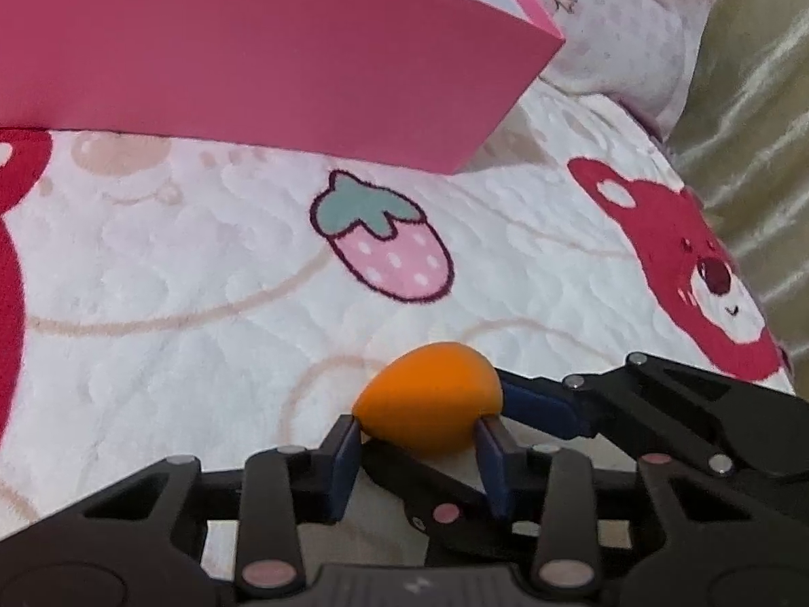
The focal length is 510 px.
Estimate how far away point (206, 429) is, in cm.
15.5
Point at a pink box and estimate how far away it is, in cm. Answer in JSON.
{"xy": [335, 22], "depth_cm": 18.3}
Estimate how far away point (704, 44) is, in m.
0.668
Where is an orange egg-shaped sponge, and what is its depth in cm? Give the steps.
Location: (426, 400)
Opposite edges: (391, 442), (479, 353)
Apparent size = sqrt((479 - 391)^2 + (442 - 353)^2) = 125 px
Actual size: about 4.1 cm
Depth = focal length * actual size / apparent size = 510 * 4.1 / 125 = 16.7 cm
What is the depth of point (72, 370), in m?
0.143
